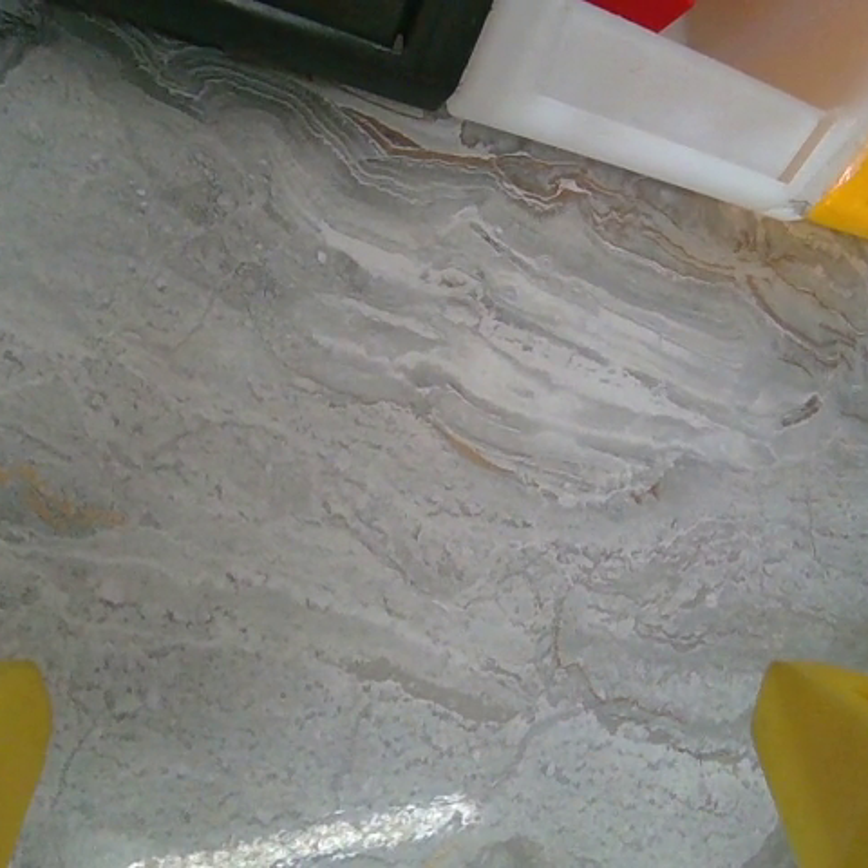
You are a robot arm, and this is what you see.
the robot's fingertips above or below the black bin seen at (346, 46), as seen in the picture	below
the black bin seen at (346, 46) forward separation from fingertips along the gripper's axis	8.7 centimeters
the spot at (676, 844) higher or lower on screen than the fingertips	lower
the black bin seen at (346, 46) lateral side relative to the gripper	left
